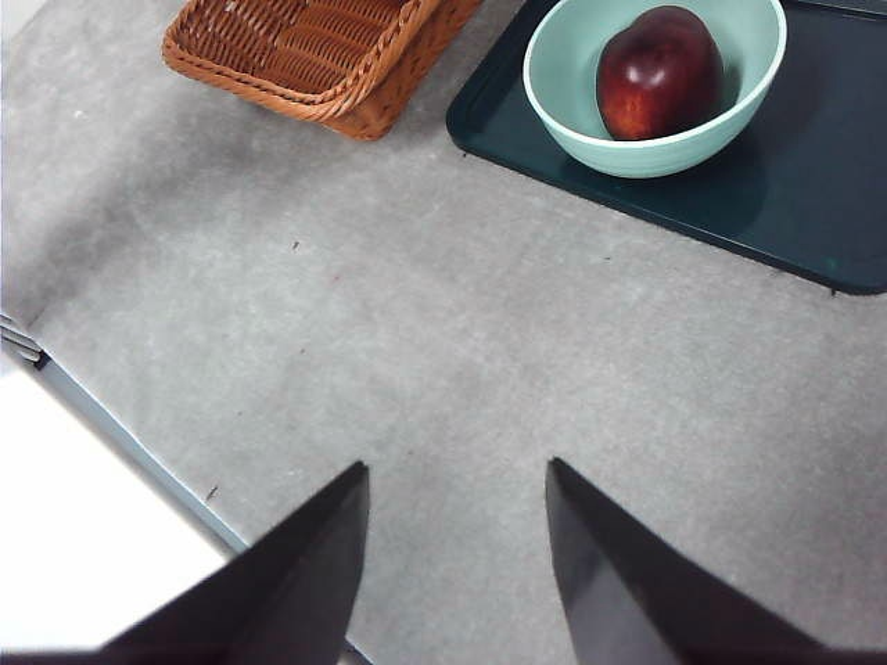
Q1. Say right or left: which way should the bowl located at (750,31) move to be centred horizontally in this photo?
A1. left

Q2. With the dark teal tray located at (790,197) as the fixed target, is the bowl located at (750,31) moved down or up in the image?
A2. down

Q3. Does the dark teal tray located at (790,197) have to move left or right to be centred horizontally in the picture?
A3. left

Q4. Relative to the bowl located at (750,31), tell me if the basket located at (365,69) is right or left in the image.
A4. left

